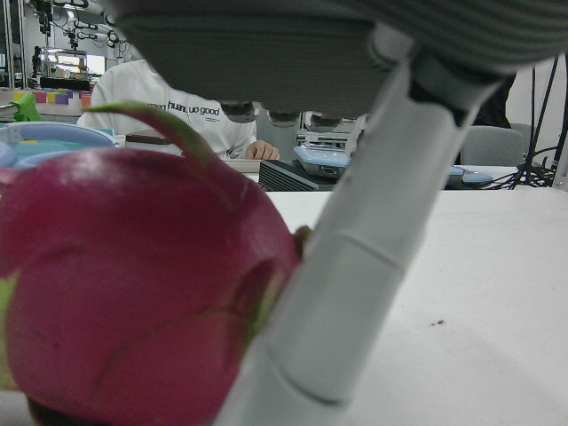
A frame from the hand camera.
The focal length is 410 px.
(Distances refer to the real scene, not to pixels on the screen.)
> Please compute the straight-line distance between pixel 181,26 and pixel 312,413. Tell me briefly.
About 7.8 centimeters, straight-line.
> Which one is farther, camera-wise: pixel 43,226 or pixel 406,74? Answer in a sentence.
Pixel 43,226 is deeper.
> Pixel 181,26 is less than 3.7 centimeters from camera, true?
nope
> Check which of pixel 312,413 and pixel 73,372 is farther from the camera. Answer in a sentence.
Pixel 73,372, it's more distant.
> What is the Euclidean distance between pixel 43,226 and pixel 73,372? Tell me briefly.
Approximately 4.1 centimeters.
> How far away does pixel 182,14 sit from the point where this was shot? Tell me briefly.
Close to 8.2 centimeters.
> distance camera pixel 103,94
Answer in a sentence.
It's 127.7 centimeters away.
